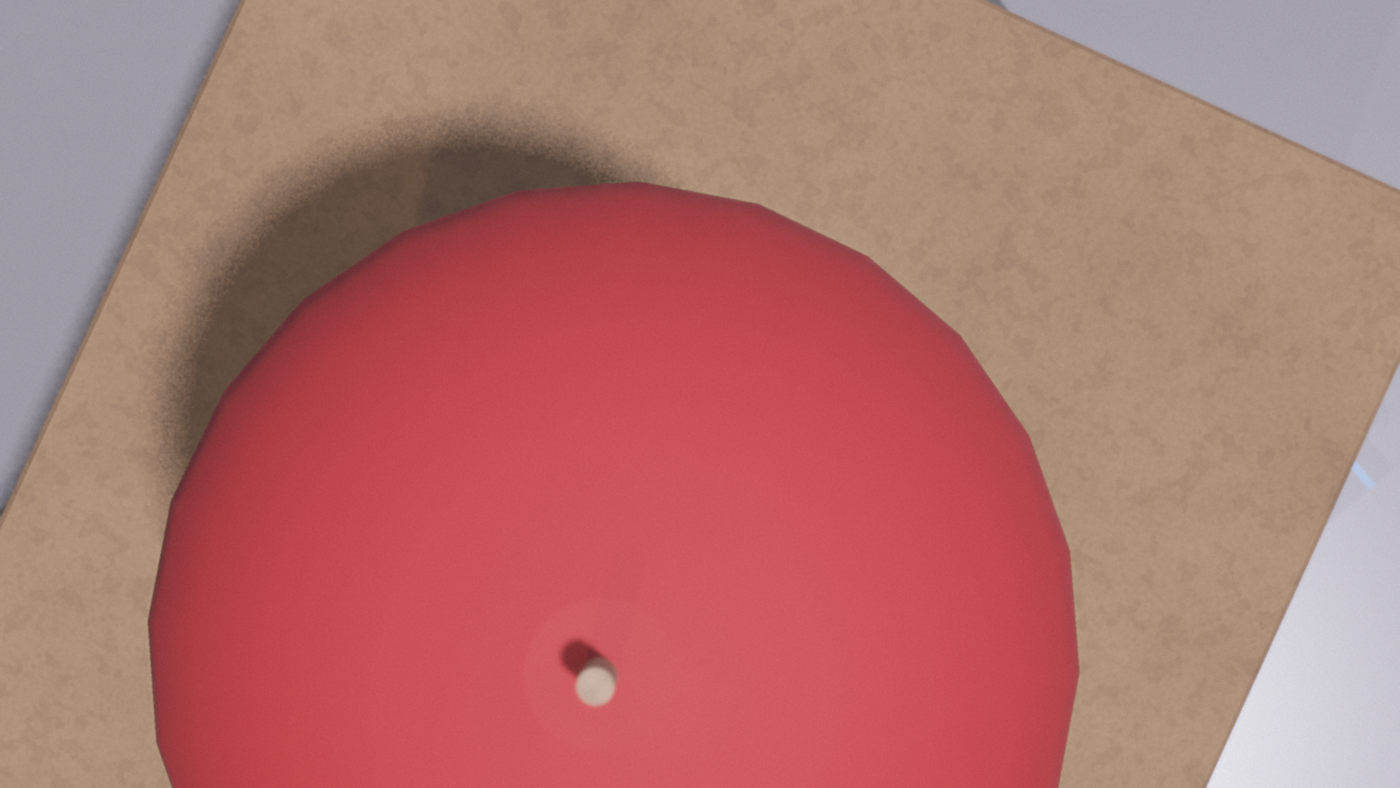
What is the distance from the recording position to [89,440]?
1.262 feet

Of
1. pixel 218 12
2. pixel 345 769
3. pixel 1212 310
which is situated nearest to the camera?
pixel 345 769

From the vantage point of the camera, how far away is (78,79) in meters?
0.487

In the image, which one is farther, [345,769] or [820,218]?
[820,218]

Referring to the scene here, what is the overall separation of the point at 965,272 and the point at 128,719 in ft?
0.414

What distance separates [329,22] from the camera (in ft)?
1.266

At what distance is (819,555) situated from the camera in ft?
0.681

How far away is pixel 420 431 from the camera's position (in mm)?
210

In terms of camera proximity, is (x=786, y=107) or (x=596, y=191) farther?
(x=786, y=107)

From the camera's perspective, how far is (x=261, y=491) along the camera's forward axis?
21.6cm

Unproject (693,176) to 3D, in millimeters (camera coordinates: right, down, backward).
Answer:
(-1, -29, -385)

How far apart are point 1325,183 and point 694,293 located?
19.0cm

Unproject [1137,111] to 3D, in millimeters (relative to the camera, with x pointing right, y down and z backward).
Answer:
(58, -38, -386)

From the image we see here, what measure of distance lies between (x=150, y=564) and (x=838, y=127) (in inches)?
4.27

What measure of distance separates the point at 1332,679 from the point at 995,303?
134 mm

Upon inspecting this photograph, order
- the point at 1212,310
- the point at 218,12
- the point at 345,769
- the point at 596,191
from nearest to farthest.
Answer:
the point at 345,769, the point at 596,191, the point at 1212,310, the point at 218,12

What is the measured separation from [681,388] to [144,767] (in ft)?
0.640

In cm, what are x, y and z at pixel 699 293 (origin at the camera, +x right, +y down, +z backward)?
(0.0, -0.7, -21.6)

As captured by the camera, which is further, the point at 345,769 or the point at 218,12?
the point at 218,12

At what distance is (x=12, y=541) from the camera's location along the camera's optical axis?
1.261ft

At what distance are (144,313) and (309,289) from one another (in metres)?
0.022

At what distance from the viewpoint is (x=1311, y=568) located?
0.485 m

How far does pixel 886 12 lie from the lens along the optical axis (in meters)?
0.386
